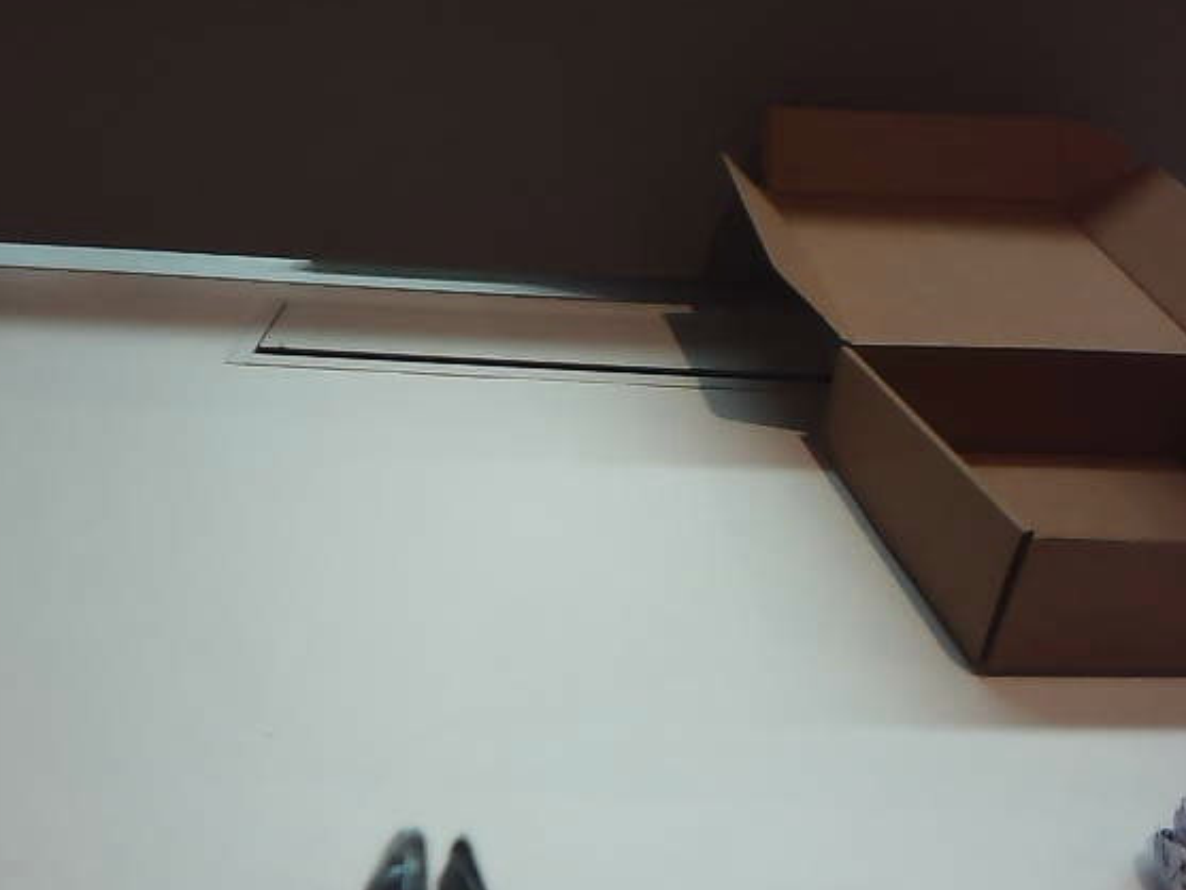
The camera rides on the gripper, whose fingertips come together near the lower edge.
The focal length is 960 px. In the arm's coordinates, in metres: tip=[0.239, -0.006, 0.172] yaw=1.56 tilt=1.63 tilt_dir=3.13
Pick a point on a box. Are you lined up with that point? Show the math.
Box: at (1025, 550)
Where the gripper would land if lowered vertically: below the picture
Offset right in the picture ≈ 0.184 m
Offset up in the picture ≈ 0.228 m
Picture right, in the arm's axes = (cos(yaw), sin(yaw)) = (cos(1.56), sin(1.56)) = (0.011, 1.000)
Picture up, in the arm's axes = (-sin(yaw), cos(yaw)) = (-1.000, 0.011)
Move = offset right × picture right + offset up × picture up = 0.184 × (0.011, 1.000) + 0.228 × (-1.000, 0.011) = (-0.226, 0.187) m
New position = tip + move = (0.239, -0.006) + (-0.226, 0.187) = (0.013, 0.181) m
Length of the move = √((-0.226)² + 0.187²) = 0.293 m
Lined up (within 0.02 m)? 0.293 ≥ 0.02, so no
